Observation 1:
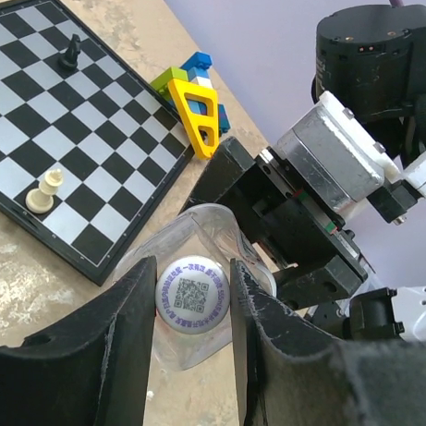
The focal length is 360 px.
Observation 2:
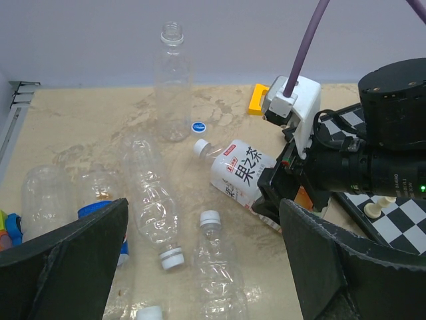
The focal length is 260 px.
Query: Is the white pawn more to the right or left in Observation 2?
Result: right
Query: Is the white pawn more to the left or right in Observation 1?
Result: left
